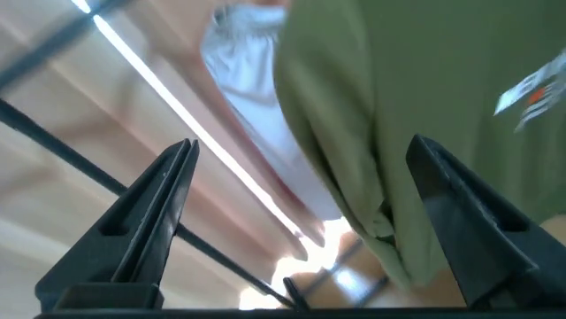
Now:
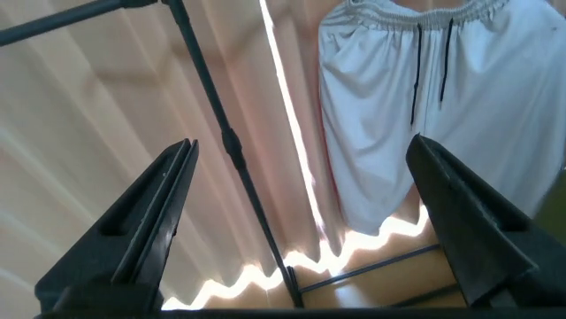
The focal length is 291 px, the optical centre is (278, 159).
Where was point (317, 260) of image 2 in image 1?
[305, 259]
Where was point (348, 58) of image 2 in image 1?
[241, 75]
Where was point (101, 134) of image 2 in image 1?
[15, 247]
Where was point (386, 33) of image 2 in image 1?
[265, 40]
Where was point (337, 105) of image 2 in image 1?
[254, 121]
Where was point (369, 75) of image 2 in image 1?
[269, 84]
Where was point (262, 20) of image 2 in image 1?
[133, 69]
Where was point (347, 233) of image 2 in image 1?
[322, 223]
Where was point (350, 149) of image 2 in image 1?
[285, 157]
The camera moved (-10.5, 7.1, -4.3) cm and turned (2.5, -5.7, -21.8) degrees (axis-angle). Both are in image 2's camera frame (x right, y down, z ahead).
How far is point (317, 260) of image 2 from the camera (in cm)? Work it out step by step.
In image 1: (305, 259)
Lens distortion: small
Without the rotation = (305, 259) rotated by (-2.5, 5.7, 21.8) degrees = (292, 282)
Parallax in x = 292 - 317 = -25 px
Pixels from centre = 292 - 278 = 14 px
Depth = (focal length × move right - pixels from centre × move ahead) / parallax = (291 × (-10.5) - 14 × (-4.3)) / (-25) = (-3055.5 - (-60.2)) / (-25) = -2995.3 / (-25) = 119.8 cm
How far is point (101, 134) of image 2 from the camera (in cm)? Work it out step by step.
In image 1: (15, 247)
Lens distortion: small
Without the rotation = (15, 247) rotated by (-2.5, 5.7, 21.8) degrees = (47, 161)
Parallax in x = 47 - 101 = -54 px
Pixels from centre = 47 - 278 = -231 px
Depth = (focal length × move right - pixels from centre × move ahead) / parallax = (291 × (-10.5) - (-231) × (-4.3)) / (-54) = (-3055.5 - 993.3) / (-54) = -4048.8 / (-54) = 75.0 cm
